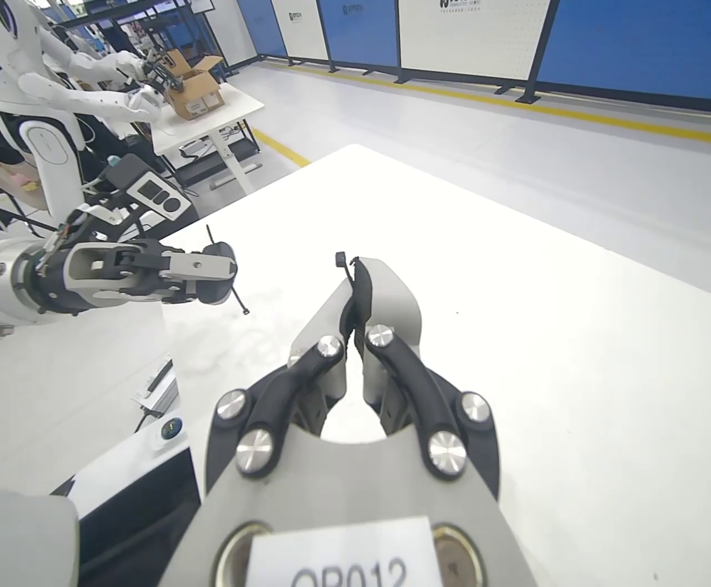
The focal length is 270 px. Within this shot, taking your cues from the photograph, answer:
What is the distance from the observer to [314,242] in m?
0.47

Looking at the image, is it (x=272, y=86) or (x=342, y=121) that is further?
(x=272, y=86)

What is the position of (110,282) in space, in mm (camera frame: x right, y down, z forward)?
(-198, 1, 196)

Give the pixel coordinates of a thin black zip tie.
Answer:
(238, 299)

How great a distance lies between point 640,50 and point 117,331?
3375mm

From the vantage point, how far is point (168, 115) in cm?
147.0

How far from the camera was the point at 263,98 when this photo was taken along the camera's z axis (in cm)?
317.7

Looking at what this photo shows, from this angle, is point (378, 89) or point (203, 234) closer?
point (203, 234)

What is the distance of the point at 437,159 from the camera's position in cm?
170.9

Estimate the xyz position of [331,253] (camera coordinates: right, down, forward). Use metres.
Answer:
(-0.047, -0.050, 0.448)

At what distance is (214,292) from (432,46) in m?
2.98

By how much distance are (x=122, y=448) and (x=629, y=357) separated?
1.04m

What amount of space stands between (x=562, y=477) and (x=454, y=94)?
2.71 meters

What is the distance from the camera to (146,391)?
1.05 meters

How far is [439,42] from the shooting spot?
7.072 ft

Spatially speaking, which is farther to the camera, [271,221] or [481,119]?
[481,119]

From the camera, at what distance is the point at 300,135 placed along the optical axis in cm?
235.5

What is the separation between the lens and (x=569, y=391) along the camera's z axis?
26.2 centimetres
